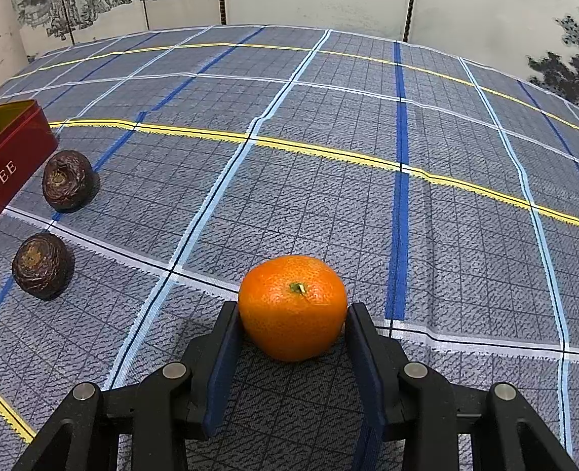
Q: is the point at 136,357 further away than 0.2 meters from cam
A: No
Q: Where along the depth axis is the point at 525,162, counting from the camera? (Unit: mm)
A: ~204 millimeters
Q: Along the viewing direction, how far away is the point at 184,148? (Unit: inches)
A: ~8.0 inches
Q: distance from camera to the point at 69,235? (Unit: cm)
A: ~15.5 centimeters
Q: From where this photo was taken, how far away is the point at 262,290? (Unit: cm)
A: ~10.3 centimeters
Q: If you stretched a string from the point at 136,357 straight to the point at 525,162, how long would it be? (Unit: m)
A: ~0.303 meters
